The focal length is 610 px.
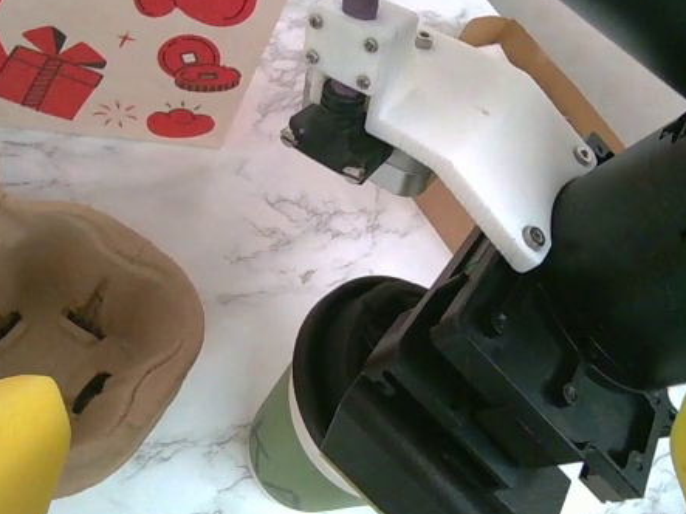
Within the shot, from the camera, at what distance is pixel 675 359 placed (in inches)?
5.15

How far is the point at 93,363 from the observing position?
0.281 metres

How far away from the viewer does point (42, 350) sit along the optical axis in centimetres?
27.5

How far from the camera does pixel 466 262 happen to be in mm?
154

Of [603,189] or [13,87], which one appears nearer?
[603,189]

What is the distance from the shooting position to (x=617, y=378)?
14.3cm

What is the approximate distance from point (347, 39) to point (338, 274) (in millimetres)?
284

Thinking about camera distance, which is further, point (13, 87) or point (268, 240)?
point (268, 240)

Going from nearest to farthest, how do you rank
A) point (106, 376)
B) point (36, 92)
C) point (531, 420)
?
point (531, 420) < point (106, 376) < point (36, 92)

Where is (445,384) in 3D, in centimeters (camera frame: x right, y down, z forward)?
(2.4, 2.9, 14.1)

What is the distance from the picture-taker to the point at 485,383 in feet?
0.434

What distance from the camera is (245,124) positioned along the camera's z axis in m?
0.437

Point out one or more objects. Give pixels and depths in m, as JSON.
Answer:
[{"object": "carrier", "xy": [28, 305], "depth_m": 0.278}]

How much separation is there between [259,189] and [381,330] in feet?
0.698

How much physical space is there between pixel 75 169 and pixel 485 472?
0.309 meters

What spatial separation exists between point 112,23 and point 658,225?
0.952 feet

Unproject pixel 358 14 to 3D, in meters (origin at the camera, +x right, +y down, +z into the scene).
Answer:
(0.003, -0.052, 0.128)

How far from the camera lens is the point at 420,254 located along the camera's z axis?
0.448 meters
